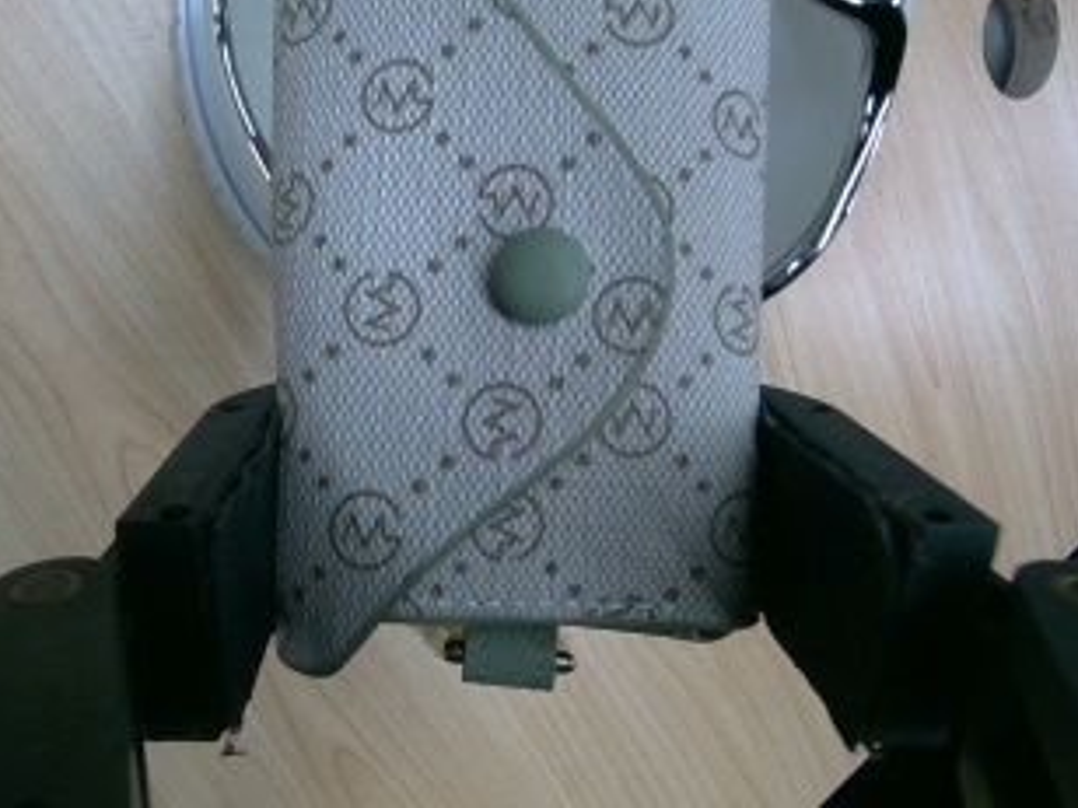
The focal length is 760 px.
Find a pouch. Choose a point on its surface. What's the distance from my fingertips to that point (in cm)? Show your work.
Where the fingertips would meet: pixel (507, 432), depth: about 11.2 cm
Pouch: pixel (519, 285), depth: about 8.0 cm
Ahead = object depth - fingertip depth = 8.0 - 11.2 = -3.2 cm
Right of the fingertips: about -0.1 cm
Down from the fingertips: about -1.7 cm
Distance = sqrt(ahead^2 + right^2 + down^2) = sqrt((-3.2)^2 + (-0.1)^2 + (-1.7)^2) = 3.6 cm
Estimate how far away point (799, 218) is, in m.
0.150
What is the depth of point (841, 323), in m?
0.296
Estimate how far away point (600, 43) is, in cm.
8.1
